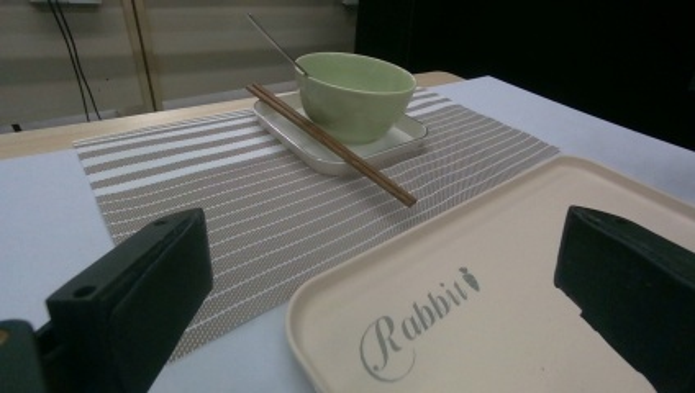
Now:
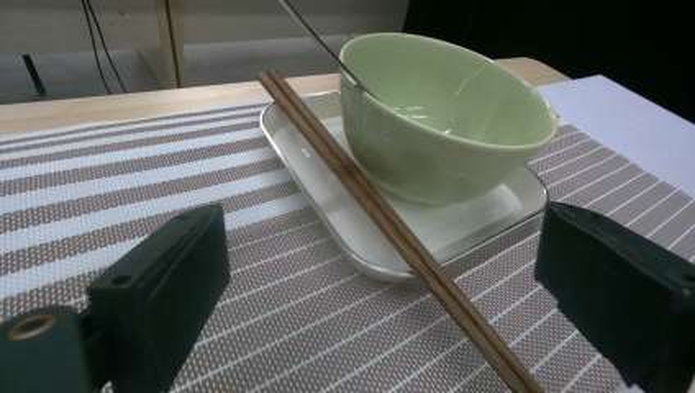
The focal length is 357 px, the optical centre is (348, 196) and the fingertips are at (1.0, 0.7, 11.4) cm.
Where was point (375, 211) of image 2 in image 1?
[324, 140]
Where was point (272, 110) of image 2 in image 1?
[258, 104]
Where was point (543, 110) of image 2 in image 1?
[408, 77]
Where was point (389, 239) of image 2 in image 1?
[331, 149]
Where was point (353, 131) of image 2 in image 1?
[307, 101]
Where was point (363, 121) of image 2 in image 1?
[310, 94]
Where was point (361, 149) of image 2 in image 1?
[312, 111]
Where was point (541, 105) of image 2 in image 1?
[409, 78]
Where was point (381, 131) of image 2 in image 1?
[320, 96]
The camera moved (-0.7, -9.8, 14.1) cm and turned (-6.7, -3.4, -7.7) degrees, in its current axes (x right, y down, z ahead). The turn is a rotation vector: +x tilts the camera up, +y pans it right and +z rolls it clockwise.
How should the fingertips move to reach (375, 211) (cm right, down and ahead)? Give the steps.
Same point in image 1: (324, 140)
Lens distortion: small
Corrected for the turn = (324, 140) rotated by (6.7, 3.4, 7.7) degrees = (356, 95)
Parallax in y = 95 - 211 = -116 px
Pixels from centre = 95 - 196 = -101 px
Depth = (focal length × move down - pixels from centre × move ahead) / parallax = (357 × (-9.8) - (-101) × 14.1) / (-116) = (-3498.6 - (-1424.1)) / (-116) = -2074.5 / (-116) = 17.9 cm
Right of the camera = (x - centre x) × depth / focal length = (375 - 348) × 17.9 / 357 = 1.4 cm
Down from the camera = (y - centre y) × depth / focal length = (211 - 196) × 17.9 / 357 = 0.8 cm
From the fingertips = (right, down, depth) - fingertips = (1.4, 0.8, 17.9) - (1.0, 0.7, 11.4) = (0.4, 0.1, 6.5) cm
If I closed now, would that point be between the fingertips? no
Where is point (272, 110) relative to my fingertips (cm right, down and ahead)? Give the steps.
Same point in image 1: (258, 104)
Lens distortion: small
Corrected for the turn = (258, 104) rotated by (6.7, 3.4, 7.7) degrees = (293, 49)
Parallax in y = 49 - 110 = -61 px
Pixels from centre = 49 - 196 = -147 px
Depth = (focal length × move down - pixels from centre × move ahead) / parallax = (357 × (-9.8) - (-147) × 14.1) / (-61) = (-3498.6 - (-2072.7)) / (-61) = -1425.9 / (-61) = 23.4 cm
Right of the camera = (x - centre x) × depth / focal length = (272 - 348) × 23.4 / 357 = -5.0 cm
Down from the camera = (y - centre y) × depth / focal length = (110 - 196) × 23.4 / 357 = -5.6 cm
From the fingertips = (right, down, depth) - fingertips = (-5.0, -5.6, 23.4) - (1.0, 0.7, 11.4) = (-6.0, -6.3, 12.0) cm
If I closed now, would that point be between the fingertips? no
